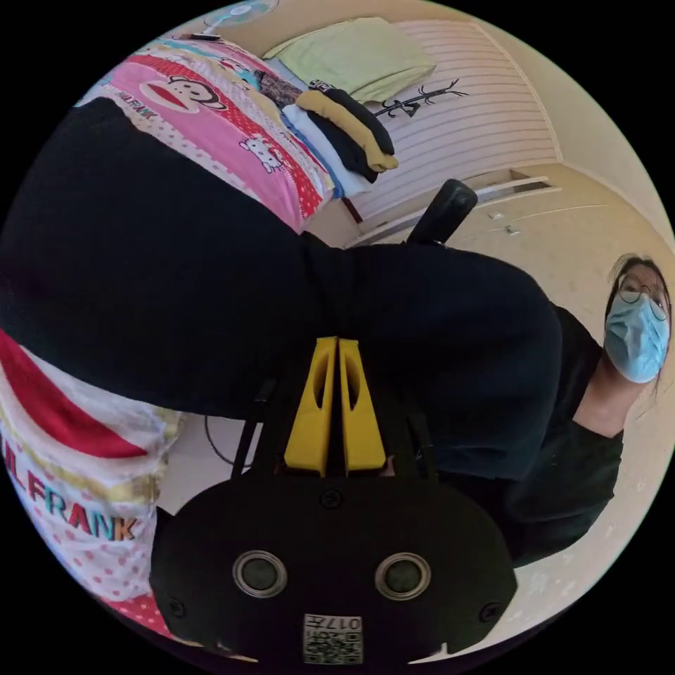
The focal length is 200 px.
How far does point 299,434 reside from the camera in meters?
0.068

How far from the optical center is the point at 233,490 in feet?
0.145

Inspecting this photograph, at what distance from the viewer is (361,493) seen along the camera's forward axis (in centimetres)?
4.6

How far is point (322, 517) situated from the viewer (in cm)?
4.1

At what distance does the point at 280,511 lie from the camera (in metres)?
0.041
